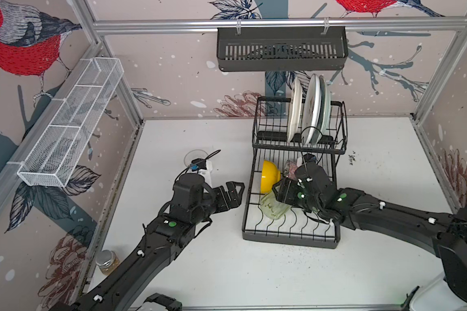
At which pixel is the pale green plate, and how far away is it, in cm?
(325, 96), 75.4 cm
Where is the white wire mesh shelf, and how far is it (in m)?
(76, 116), 0.811 m
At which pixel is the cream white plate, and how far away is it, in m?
(295, 109), 0.758 m
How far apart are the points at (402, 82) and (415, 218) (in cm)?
78.9
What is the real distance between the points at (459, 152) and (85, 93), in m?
1.221
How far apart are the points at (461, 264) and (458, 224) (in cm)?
7.7
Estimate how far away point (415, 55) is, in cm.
106.0
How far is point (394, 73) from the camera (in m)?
1.120
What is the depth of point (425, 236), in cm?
48.4
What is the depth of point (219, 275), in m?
0.836
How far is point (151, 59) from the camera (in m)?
1.073
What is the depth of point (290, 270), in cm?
84.6
